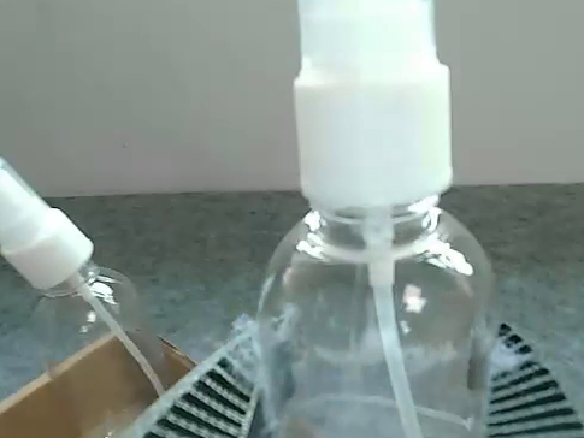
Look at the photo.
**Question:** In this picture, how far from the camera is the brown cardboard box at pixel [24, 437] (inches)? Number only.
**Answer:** 9.1

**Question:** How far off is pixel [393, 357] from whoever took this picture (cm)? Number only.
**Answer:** 9.0

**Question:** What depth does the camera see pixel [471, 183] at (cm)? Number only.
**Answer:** 39.1

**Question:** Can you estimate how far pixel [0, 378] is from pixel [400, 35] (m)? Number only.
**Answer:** 0.314

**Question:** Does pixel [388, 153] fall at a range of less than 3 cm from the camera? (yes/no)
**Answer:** No

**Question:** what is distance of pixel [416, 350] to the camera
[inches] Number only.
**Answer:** 3.6

